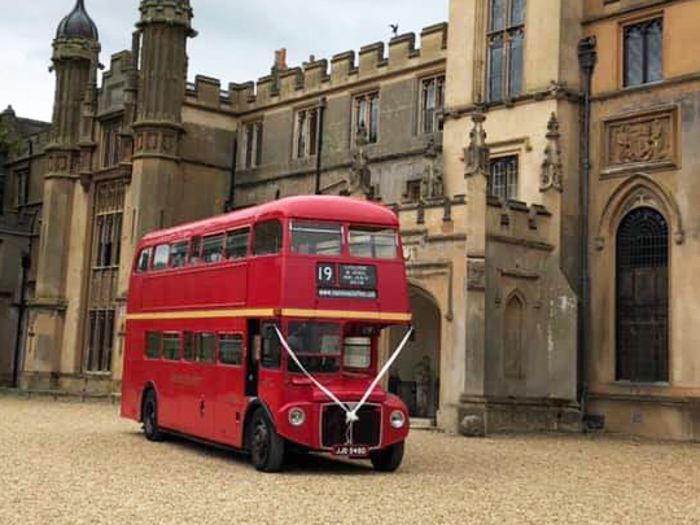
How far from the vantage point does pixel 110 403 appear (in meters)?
29.3

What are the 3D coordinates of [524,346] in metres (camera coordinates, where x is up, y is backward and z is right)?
(-1.83, -21.43, 3.78)

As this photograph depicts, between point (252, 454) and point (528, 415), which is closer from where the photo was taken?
point (252, 454)

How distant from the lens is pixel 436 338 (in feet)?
83.9

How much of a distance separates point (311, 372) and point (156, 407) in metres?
5.01

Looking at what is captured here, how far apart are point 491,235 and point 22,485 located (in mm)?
12222

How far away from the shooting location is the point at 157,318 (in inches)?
690

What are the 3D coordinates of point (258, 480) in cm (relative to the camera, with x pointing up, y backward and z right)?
(-280, -1256, -118)

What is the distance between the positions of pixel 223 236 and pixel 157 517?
6702 mm

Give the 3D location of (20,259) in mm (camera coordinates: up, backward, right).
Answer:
(105, -39032, -13336)

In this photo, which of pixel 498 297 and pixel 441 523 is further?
pixel 498 297

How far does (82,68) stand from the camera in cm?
3741

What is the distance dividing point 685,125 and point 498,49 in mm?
5112

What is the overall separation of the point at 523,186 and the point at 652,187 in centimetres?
295

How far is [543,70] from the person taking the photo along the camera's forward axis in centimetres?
2273

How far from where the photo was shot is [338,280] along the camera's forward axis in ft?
45.1

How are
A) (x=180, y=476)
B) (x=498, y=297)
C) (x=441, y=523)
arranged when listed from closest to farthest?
(x=441, y=523) < (x=180, y=476) < (x=498, y=297)

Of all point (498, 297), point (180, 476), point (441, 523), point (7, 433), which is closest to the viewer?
point (441, 523)

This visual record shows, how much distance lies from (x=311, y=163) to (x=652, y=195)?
12.7m

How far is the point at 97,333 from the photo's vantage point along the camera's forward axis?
34.2 meters

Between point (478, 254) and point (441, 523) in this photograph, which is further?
point (478, 254)

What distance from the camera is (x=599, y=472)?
569 inches

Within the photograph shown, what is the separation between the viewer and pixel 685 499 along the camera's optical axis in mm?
11971
